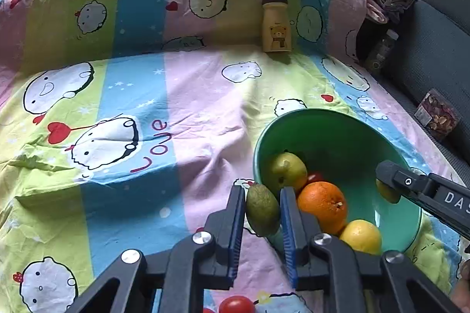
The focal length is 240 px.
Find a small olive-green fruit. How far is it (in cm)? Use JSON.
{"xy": [263, 215], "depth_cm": 11.1}
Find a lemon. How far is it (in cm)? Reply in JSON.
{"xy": [361, 236], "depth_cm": 20.8}
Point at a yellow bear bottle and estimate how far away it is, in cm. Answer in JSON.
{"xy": [276, 25], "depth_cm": 48.9}
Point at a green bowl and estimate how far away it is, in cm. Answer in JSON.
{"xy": [399, 229], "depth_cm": 22.4}
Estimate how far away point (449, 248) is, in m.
0.27
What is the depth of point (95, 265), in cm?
16.3
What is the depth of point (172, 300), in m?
0.05
